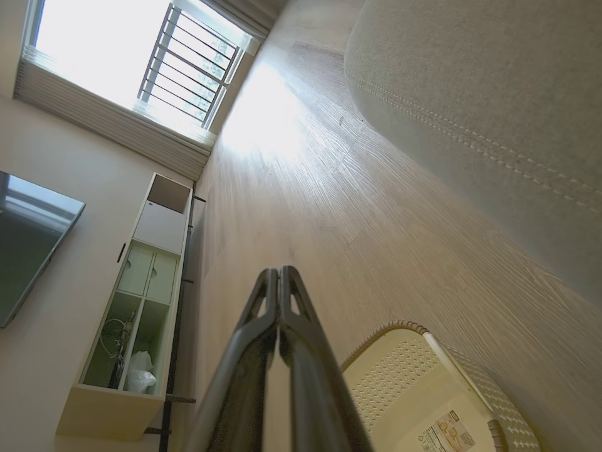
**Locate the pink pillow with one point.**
I don't see the pink pillow anywhere in the frame.

**Which is the more faraway one, the spot at (x=180, y=245) or the spot at (x=354, y=73)?**
the spot at (x=180, y=245)

**Give a pixel on a pale cabinet, and its distance along the optical axis in m.**
(x=138, y=301), 1.49 m

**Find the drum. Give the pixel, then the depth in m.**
This photo doesn't show any drum.

**What depth does the camera see the spot at (x=64, y=88) at in m?**
2.72 m

